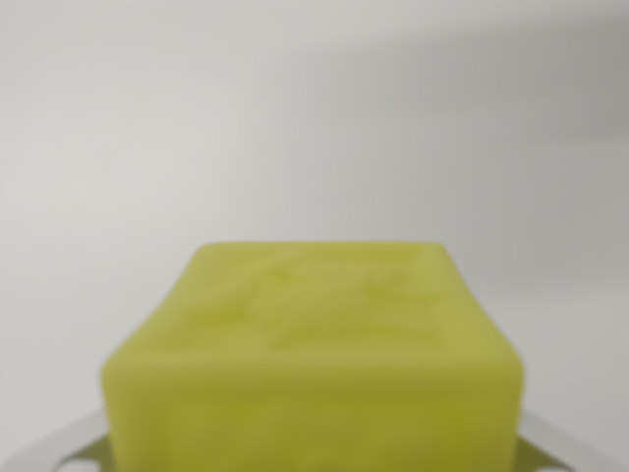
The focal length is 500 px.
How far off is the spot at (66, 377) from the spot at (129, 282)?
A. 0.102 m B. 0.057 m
A
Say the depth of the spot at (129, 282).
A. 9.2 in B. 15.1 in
B
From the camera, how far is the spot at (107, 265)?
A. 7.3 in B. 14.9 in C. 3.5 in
B
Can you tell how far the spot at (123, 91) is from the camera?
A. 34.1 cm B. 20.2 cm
A
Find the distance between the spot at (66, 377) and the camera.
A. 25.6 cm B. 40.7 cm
B
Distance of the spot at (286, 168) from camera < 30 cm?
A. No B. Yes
A
